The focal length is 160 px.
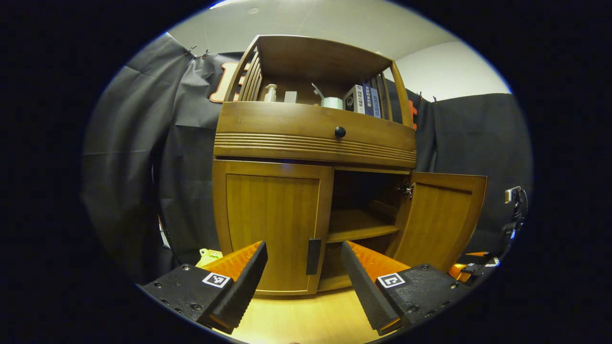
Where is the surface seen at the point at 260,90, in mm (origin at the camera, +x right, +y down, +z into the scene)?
(-230, -482, 655)

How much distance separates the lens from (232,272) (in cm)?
7.7

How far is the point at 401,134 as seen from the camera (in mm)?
377

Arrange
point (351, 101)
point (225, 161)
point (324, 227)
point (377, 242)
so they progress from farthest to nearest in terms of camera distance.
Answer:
point (351, 101), point (377, 242), point (324, 227), point (225, 161)

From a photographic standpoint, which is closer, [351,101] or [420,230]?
[420,230]

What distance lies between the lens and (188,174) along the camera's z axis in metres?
0.55

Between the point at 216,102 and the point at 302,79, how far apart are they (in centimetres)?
49.1

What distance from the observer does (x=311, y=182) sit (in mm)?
333

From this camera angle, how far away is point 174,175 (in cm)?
49.1

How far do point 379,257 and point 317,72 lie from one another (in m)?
0.86

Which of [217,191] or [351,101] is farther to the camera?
[351,101]

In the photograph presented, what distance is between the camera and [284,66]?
1.921 feet

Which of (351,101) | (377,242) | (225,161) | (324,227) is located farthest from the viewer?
(351,101)

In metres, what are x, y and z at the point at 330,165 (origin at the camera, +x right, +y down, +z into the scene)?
(0.057, -0.021, 0.344)

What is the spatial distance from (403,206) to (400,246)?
150 millimetres

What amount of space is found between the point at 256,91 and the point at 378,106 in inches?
22.76

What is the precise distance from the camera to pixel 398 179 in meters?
0.43

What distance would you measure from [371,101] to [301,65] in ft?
1.29

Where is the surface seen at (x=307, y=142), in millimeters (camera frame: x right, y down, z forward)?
(3, -75, 325)

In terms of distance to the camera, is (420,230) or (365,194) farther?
(365,194)

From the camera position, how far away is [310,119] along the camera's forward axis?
32.3cm

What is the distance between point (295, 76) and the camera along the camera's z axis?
67.3 cm

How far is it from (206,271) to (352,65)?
85.1 cm
